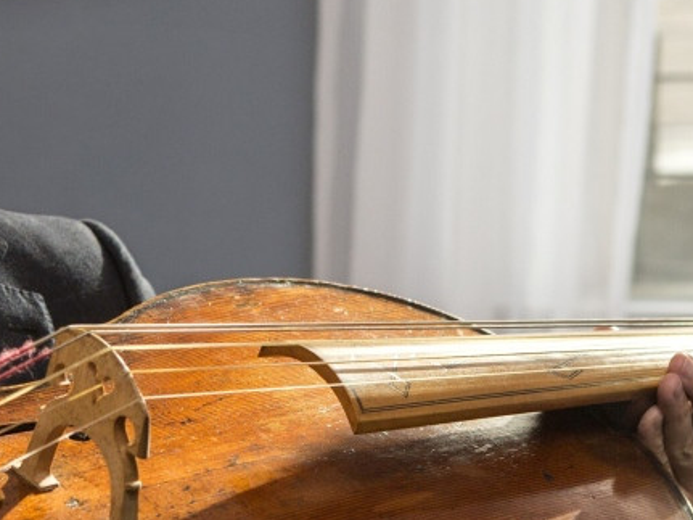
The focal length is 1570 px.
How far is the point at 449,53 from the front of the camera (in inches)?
94.5

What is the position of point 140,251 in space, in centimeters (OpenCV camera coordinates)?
(-34, -1, 261)

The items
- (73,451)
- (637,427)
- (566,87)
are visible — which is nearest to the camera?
(73,451)

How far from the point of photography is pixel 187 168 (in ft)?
8.49

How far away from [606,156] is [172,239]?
28.1 inches

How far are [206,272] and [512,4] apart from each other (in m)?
0.65

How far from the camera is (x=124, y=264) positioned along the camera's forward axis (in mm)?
1389

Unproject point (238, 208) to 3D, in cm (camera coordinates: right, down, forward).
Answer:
(-18, -8, 257)

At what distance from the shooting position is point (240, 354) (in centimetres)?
108

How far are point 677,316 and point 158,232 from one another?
2.74ft

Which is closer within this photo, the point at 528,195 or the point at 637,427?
the point at 637,427

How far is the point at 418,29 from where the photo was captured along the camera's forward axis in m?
2.41

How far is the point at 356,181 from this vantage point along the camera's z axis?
8.02 ft

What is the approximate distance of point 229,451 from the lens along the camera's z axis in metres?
0.95

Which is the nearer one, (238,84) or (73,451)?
(73,451)

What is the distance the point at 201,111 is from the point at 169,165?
4.1 inches

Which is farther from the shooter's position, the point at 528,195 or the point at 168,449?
the point at 528,195

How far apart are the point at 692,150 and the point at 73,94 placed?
3.30 ft

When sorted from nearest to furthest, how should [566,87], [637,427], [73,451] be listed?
[73,451] < [637,427] < [566,87]

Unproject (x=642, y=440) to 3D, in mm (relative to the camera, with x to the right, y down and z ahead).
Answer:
(209, 128, 1165)

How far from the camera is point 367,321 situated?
1.19 m

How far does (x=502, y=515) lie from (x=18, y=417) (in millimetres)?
301

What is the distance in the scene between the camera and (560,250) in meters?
2.36
